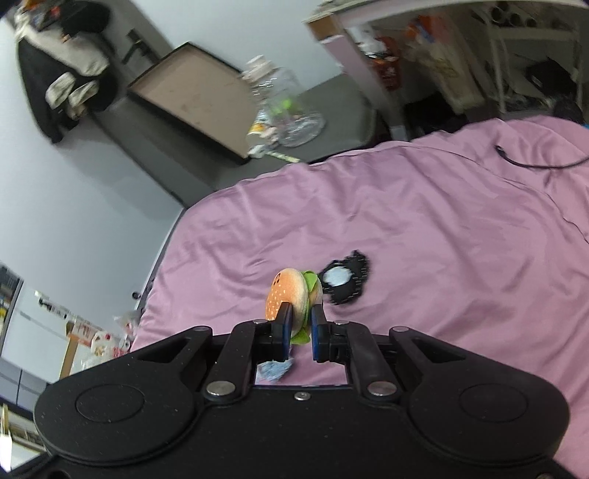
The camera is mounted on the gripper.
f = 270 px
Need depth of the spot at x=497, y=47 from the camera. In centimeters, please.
38.9cm
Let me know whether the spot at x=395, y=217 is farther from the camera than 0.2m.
yes
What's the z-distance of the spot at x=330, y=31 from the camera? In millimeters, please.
295mm
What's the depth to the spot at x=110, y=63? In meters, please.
0.771m
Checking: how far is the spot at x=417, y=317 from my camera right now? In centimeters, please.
24.2cm
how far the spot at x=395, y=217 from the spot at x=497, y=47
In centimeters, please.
55.1cm
